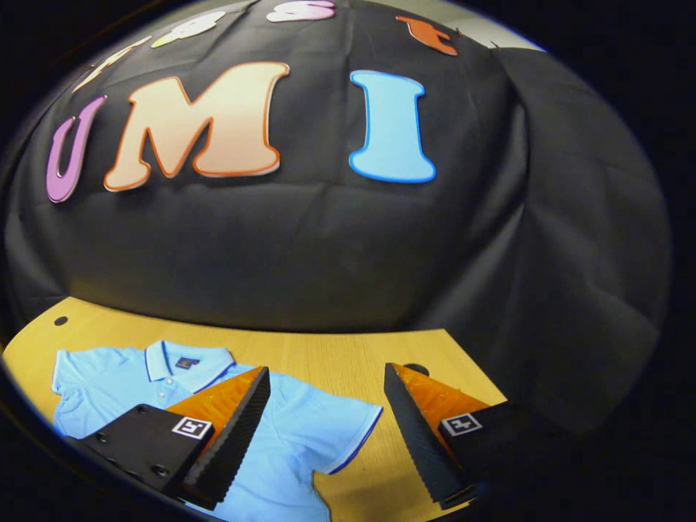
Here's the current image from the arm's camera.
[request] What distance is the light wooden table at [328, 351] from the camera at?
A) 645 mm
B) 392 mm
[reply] B
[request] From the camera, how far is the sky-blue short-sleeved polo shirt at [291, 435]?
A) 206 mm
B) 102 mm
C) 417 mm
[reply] A
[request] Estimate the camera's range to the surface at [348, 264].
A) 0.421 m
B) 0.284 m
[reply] A
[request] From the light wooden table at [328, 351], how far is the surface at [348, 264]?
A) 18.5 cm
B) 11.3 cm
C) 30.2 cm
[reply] A
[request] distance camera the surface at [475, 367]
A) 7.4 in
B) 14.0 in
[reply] B
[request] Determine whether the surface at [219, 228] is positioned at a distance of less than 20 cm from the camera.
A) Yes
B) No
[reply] B
